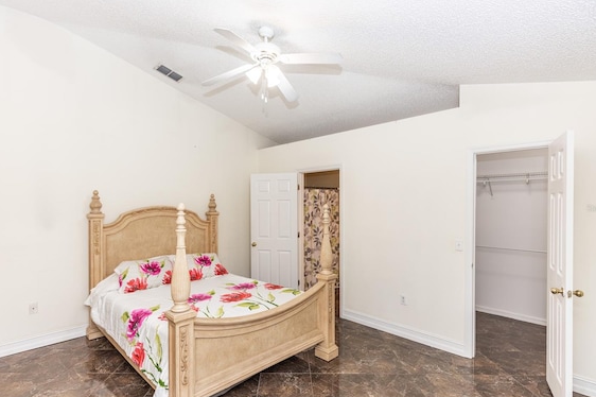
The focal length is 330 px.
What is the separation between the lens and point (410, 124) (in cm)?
374

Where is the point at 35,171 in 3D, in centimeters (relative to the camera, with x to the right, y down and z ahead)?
(-269, -28, 332)

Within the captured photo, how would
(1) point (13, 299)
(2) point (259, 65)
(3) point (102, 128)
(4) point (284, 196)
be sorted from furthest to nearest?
(4) point (284, 196), (3) point (102, 128), (1) point (13, 299), (2) point (259, 65)

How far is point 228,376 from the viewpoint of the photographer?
2376 mm

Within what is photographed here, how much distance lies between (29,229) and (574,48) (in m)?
4.77

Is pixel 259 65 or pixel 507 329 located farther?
pixel 507 329

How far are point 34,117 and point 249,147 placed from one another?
2.82m

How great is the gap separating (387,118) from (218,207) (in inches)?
106

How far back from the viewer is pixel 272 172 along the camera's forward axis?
528 cm

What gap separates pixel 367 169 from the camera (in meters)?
4.13

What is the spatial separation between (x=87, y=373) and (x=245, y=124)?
379 cm

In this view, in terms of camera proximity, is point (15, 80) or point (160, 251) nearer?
point (15, 80)

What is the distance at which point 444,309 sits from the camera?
3459mm

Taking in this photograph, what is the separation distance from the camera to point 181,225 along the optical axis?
2.07m

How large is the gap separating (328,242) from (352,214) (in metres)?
1.11

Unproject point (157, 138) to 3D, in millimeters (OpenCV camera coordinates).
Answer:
(-1834, -777, 4292)

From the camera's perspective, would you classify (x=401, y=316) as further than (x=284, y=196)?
No

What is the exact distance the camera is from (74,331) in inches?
139

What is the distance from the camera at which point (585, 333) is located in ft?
8.79

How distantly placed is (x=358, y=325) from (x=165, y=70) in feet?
12.8

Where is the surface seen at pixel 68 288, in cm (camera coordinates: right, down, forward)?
(-252, 98, 352)

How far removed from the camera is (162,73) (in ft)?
13.5

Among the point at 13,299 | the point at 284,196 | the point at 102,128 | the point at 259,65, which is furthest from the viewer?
the point at 284,196
